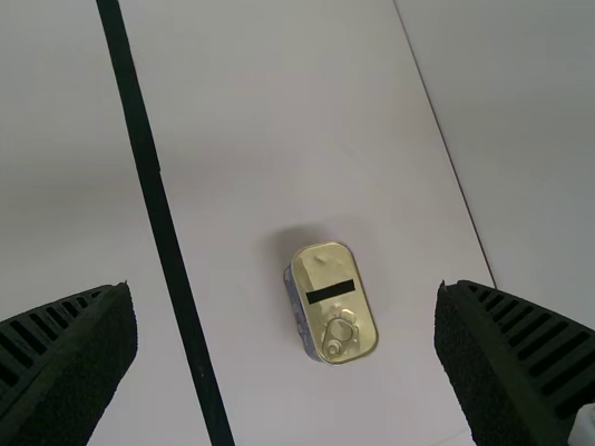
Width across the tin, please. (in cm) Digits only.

6.1

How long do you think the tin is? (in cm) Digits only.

10.1

